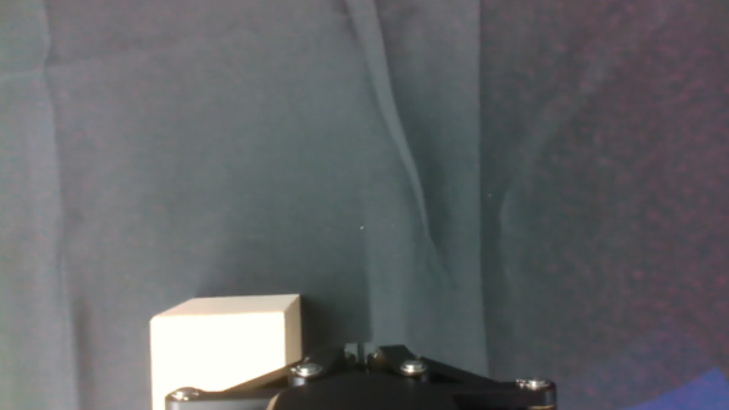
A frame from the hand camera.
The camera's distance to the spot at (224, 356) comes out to 24.6 centimeters.
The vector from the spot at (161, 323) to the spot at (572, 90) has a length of 24.2 centimeters.
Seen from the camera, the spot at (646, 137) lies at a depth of 30.3 centimeters.
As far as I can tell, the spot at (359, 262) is 30.4 centimeters from the camera.
